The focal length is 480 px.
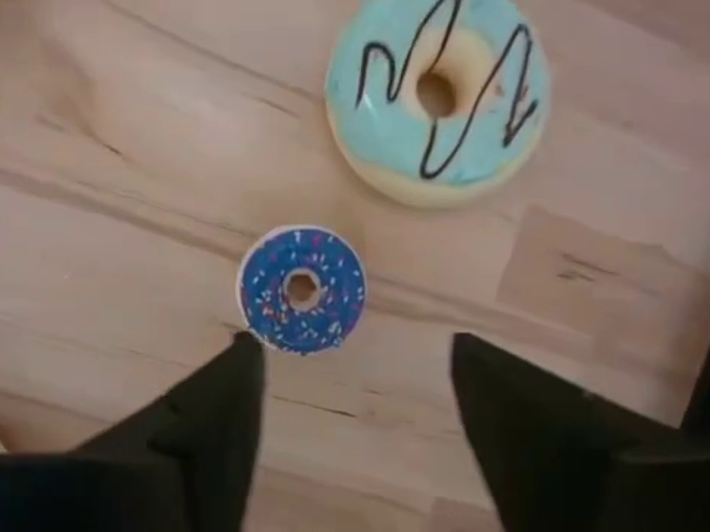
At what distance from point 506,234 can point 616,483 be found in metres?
0.152

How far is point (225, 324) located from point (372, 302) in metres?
0.058

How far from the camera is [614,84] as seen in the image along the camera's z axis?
209 mm

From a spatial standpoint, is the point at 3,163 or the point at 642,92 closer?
the point at 3,163

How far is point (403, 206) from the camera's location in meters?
0.194

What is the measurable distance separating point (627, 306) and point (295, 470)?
15.7 cm

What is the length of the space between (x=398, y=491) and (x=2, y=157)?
0.200 metres

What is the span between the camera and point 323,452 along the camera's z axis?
0.637 feet

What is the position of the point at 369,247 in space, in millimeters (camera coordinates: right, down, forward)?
(5, -7, 193)

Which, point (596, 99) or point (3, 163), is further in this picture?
point (596, 99)

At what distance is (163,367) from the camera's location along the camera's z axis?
179 mm

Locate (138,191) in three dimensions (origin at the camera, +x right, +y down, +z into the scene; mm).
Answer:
(-80, -28, 173)

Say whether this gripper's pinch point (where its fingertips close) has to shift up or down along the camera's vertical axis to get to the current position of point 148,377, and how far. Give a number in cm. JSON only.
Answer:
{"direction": "down", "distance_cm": 2.3}

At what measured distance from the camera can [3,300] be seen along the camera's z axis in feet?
0.544

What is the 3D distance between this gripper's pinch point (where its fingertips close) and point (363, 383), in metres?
0.091

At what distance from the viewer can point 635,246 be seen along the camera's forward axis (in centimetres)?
21.6

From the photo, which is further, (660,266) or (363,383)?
(660,266)

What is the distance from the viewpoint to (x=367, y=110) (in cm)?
16.6

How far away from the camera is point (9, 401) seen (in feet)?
0.553

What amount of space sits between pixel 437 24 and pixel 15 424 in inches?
8.21

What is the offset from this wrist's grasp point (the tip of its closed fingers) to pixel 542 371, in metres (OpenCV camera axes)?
(0.032, -0.001, -0.019)

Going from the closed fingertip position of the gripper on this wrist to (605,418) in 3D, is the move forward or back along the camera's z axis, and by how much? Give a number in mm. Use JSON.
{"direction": "back", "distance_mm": 39}

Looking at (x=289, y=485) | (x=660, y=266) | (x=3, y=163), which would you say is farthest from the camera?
(x=660, y=266)

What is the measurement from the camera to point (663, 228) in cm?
21.8

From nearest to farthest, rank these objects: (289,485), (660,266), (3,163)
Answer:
(3,163)
(289,485)
(660,266)

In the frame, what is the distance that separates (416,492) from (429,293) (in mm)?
84

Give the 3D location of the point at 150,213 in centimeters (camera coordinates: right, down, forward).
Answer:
(-7.6, -2.0, 17.5)
